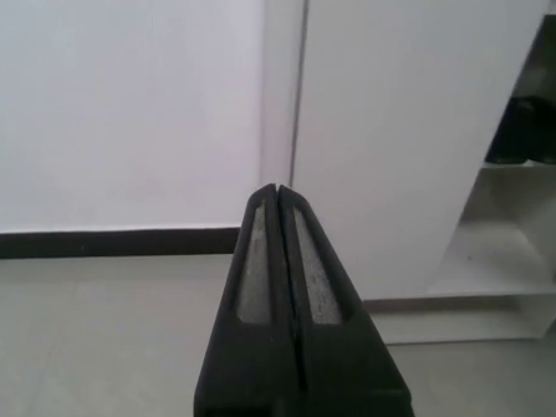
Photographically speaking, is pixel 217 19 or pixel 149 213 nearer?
pixel 217 19

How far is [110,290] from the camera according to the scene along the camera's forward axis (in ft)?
2.225

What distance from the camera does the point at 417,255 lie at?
541 mm

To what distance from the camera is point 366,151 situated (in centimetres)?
43.3

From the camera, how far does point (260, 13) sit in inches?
21.86

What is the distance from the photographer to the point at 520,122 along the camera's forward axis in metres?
0.586

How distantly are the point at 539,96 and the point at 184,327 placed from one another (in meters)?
0.664

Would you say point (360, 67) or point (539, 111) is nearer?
point (360, 67)

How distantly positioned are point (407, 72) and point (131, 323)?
1.767 feet

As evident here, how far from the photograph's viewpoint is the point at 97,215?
68.3cm

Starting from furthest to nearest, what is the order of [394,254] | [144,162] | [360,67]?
[144,162] → [394,254] → [360,67]

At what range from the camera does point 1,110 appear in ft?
1.863

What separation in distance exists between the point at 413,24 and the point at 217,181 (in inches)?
15.92

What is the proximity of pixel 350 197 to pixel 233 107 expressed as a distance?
0.256 metres

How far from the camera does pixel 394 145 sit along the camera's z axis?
0.433 meters

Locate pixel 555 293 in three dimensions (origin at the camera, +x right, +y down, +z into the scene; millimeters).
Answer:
(408, 126, 626)

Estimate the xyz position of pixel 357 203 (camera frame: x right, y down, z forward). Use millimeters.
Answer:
(89, -6, 471)

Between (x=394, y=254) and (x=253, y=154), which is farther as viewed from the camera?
(x=253, y=154)

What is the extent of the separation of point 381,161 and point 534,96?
0.386 metres

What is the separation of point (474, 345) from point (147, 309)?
54.6 cm

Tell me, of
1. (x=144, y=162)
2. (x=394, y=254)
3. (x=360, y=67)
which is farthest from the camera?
(x=144, y=162)

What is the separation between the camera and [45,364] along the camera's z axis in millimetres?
576

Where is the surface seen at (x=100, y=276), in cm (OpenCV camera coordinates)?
(-31.9, 12.2, 69.5)
